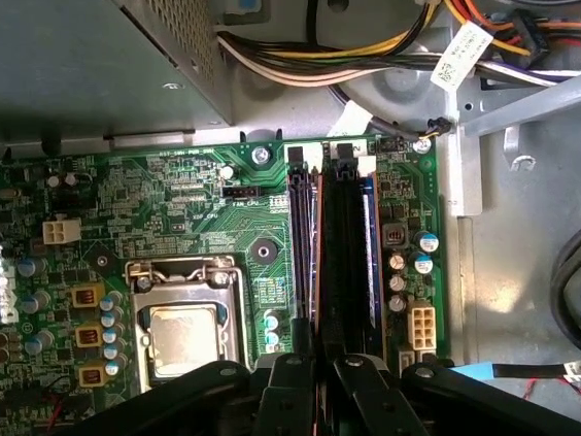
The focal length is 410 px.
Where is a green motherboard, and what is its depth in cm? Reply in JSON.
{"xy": [161, 194], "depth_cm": 18.6}
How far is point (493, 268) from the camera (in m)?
0.201
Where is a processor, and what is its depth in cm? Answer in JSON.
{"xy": [182, 341], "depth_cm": 18.4}
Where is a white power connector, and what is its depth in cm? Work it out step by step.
Location: (419, 324)
Edge pixels: (422, 302), (422, 350)
Size in the image = 350 − 302 = 48 px
Real size ≈ 2.1 cm
Distance from the camera = focal length × real size ÷ size in the image = 410 × 2.1 ÷ 48 = 17.9 cm
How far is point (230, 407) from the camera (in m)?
0.102
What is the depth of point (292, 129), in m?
0.193
